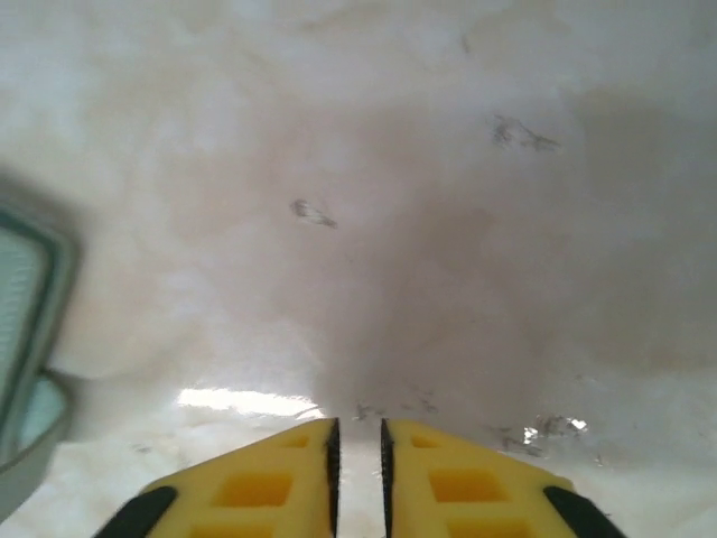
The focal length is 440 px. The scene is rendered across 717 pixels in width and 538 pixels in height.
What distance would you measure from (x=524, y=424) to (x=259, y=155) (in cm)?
9.5

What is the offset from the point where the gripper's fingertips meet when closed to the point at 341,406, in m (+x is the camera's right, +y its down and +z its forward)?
(-0.005, 0.000, 0.023)

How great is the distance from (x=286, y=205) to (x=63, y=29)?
75 millimetres

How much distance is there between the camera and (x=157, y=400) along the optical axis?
4.90 inches

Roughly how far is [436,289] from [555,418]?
0.044 m

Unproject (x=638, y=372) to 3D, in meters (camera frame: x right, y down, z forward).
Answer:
(0.067, 0.024, 0.105)

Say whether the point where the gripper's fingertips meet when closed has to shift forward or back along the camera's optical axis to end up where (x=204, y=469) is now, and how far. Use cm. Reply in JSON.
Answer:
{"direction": "back", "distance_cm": 2.4}

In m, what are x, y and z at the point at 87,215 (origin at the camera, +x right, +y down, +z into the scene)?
(-0.074, -0.016, 0.120)

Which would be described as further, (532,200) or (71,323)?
(71,323)

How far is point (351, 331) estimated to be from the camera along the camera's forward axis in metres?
0.113

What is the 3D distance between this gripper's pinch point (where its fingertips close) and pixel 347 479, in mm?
34

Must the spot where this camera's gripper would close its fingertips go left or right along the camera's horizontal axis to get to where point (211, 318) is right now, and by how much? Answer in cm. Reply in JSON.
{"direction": "left", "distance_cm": 4.0}

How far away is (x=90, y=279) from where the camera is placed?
0.122 meters

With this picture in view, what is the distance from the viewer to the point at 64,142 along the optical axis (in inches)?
4.63

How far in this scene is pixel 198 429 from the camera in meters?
0.124

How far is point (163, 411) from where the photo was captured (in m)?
0.125

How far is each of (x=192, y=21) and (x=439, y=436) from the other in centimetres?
11.2

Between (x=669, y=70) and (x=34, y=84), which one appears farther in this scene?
(x=34, y=84)

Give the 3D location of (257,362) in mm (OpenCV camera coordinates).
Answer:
(-27, 24, 118)

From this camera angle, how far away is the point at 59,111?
11.7 centimetres

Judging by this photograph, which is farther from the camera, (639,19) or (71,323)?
(71,323)

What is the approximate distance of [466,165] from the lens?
10.4 centimetres

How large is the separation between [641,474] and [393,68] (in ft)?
0.380

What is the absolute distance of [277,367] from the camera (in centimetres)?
11.8

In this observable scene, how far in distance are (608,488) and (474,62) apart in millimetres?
109
